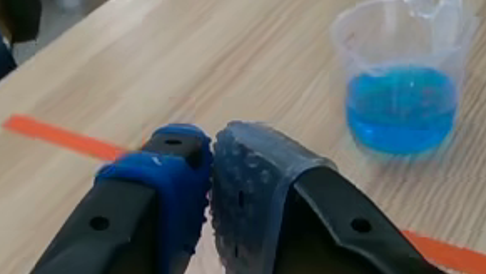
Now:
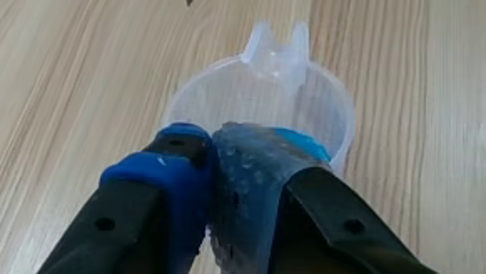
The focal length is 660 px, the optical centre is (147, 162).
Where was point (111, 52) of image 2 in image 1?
[303, 24]
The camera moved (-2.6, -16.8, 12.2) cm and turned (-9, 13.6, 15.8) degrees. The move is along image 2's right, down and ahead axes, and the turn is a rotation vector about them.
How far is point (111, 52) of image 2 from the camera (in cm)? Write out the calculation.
Match in image 1: (303, 24)
Lens distortion: small
With the camera's turn undone = (303, 24) rotated by (9, -13.6, -15.8) degrees = (90, -101)
Parallax in y = -101 − 52 = -153 px
Pixels from centre = -101 − 162 = -263 px
Depth = (focal length × move down − pixels from centre × move ahead) / parallax = (660 × (-16.8) − (-263) × 12.2) / (-153) = (-11088 − (-3208.6)) / (-153) = -7879.4 / (-153) = 51.5 cm
